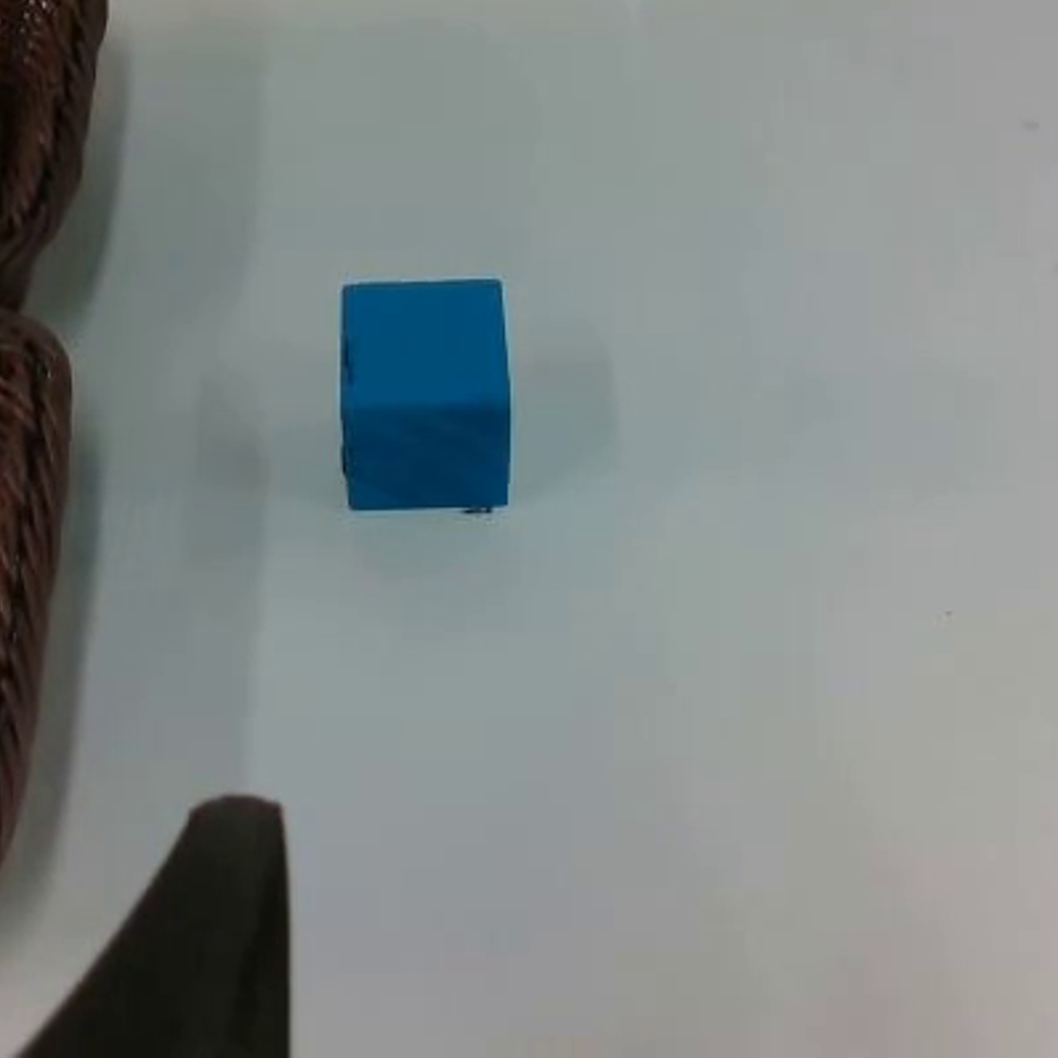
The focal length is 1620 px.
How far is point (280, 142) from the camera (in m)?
0.603
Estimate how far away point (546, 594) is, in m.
0.463
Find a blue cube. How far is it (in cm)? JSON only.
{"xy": [426, 392], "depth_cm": 45.2}
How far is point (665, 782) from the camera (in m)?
0.422
